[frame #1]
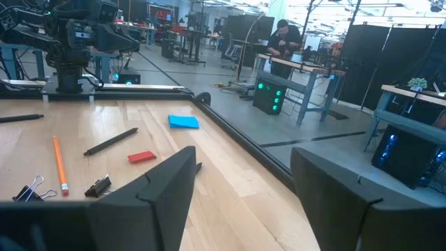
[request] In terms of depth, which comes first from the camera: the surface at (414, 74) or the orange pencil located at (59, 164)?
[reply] The orange pencil located at (59, 164)
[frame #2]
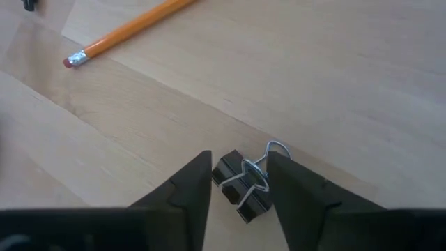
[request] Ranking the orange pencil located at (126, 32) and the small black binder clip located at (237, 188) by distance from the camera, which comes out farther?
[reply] The orange pencil
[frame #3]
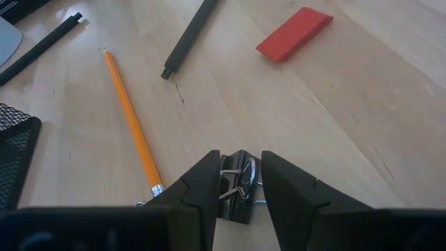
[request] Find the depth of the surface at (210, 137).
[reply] 0.14 m
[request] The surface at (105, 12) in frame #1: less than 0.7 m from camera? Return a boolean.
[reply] True
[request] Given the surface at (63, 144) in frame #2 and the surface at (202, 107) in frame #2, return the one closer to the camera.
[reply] The surface at (202, 107) in frame #2
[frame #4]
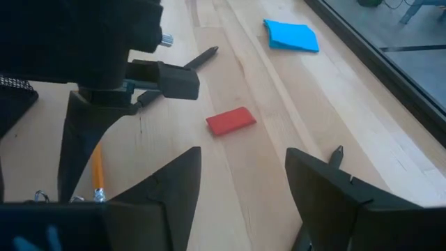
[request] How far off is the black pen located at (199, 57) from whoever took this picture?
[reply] 0.28 m
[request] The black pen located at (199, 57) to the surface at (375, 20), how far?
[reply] 2.80 m
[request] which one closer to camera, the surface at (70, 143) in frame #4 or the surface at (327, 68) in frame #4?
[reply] The surface at (70, 143) in frame #4
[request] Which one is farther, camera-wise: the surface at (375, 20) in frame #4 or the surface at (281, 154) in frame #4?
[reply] The surface at (375, 20) in frame #4
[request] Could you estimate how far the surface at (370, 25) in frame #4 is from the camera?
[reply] 2.26 m
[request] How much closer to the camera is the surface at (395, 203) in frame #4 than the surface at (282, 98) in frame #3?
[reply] 0.07 m
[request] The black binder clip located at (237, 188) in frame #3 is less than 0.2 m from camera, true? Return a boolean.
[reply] True
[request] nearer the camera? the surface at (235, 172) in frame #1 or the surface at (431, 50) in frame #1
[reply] The surface at (235, 172) in frame #1
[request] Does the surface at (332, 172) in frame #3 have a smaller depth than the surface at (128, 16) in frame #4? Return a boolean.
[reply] False
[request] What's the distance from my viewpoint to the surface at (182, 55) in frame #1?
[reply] 4.80 m
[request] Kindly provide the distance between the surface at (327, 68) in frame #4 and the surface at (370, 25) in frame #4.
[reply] 2.53 m
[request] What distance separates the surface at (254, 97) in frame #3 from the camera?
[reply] 0.14 m
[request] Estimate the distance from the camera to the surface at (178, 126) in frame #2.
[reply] 0.14 m
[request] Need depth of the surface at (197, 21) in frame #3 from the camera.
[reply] 0.19 m
